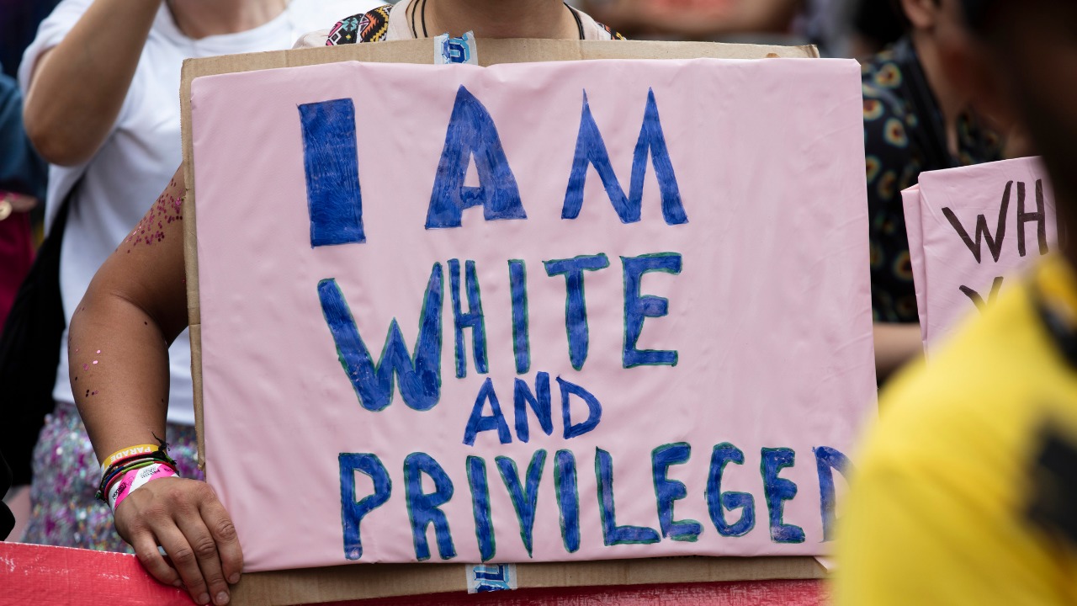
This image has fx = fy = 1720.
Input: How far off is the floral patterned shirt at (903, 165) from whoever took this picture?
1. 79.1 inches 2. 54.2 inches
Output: 1
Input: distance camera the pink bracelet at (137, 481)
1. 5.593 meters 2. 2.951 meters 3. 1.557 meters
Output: 3
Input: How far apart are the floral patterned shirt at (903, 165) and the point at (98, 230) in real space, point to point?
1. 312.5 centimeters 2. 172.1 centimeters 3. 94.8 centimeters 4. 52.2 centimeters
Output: 3
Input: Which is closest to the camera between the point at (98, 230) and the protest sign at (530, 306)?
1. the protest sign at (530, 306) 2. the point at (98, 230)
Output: 1
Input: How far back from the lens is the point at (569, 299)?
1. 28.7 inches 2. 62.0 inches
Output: 2
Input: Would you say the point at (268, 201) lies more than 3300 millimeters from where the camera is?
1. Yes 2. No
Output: 2
